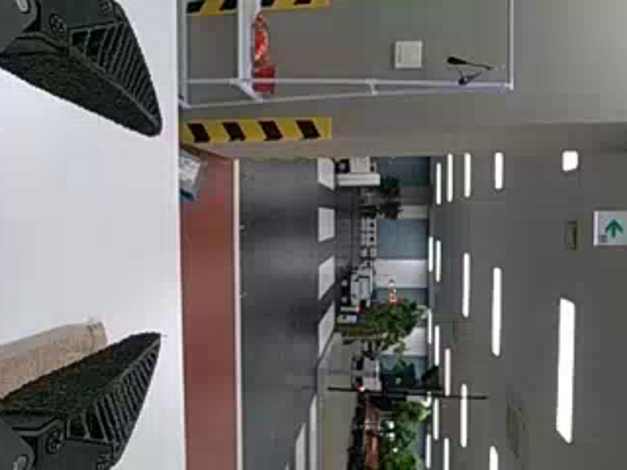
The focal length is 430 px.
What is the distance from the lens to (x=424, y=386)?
6400 mm

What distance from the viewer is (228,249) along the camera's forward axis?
116.34 inches

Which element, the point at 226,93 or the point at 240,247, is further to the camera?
the point at 240,247

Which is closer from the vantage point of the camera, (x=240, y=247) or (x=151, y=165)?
(x=151, y=165)

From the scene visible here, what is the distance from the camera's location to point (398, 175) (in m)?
10.686

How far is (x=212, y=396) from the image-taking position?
2.701m

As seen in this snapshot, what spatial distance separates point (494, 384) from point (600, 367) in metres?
3.245

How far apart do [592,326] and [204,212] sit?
3.055 m

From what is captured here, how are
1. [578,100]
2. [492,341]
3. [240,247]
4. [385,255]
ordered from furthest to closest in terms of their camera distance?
[385,255], [492,341], [240,247], [578,100]

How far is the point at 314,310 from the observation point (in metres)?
6.268

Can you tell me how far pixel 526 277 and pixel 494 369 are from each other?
195.3 centimetres

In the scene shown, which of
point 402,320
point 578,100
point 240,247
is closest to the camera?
point 578,100

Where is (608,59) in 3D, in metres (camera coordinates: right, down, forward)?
(1.282, -0.763, 1.786)

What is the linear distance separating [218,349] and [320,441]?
178.75 inches

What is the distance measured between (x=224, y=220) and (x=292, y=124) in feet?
3.433

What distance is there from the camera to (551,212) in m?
4.104

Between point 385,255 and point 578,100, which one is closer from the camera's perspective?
point 578,100

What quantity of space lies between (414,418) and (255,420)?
7651 mm

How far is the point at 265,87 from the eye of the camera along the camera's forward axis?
187.5cm

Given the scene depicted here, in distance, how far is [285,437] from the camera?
4.513 m

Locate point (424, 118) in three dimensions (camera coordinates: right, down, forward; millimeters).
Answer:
(512, -538, 1941)

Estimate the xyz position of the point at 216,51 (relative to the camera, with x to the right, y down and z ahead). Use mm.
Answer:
(-477, -905, 2096)

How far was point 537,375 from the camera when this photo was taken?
173.62 inches
